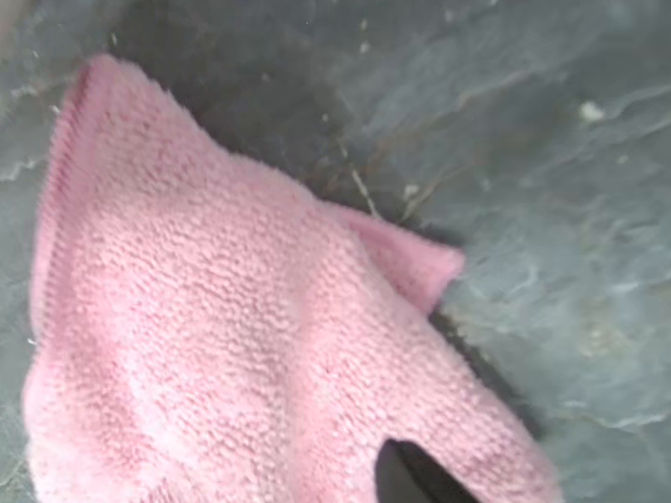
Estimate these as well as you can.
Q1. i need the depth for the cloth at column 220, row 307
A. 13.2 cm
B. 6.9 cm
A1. A

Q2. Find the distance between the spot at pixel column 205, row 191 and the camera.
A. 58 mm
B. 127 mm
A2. B

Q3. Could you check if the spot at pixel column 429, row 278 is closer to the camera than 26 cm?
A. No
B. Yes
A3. B

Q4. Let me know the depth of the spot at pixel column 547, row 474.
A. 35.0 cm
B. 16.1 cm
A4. B

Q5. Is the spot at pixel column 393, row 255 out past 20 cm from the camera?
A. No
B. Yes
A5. A

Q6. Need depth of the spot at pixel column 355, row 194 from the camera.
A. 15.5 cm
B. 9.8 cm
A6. A

